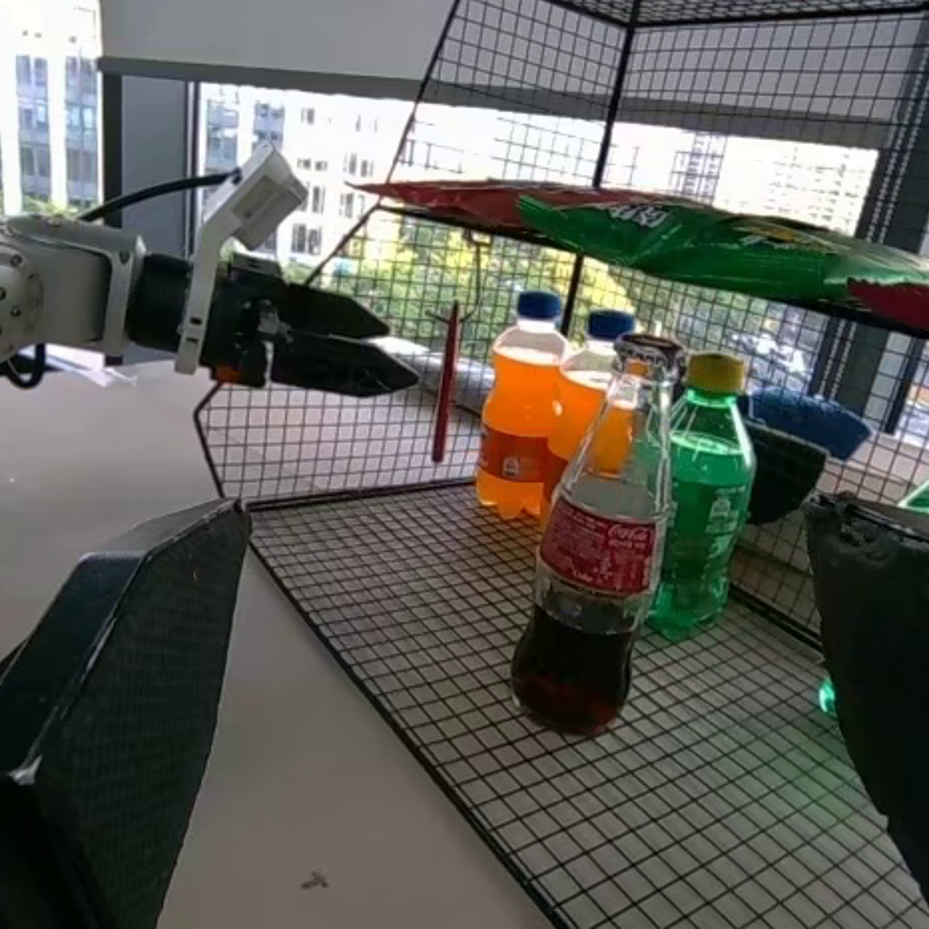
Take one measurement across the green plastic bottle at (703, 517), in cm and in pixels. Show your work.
Actual size ≈ 15.2 cm
Edges: (691, 633), (722, 355)
Apparent size = √((722 − 691)² + (633 − 355)²) = 280 px
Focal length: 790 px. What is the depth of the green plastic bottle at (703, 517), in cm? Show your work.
Distance = focal length × actual size / apparent size = 790 × 15.2 / 280 = 42.9 cm
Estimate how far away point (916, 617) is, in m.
0.075
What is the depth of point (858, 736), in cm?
8.5
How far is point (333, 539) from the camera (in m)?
0.489
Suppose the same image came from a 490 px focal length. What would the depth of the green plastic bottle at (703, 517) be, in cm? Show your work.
Distance = focal length × actual size / apparent size = 490 × 15.2 / 280 = 26.6 cm
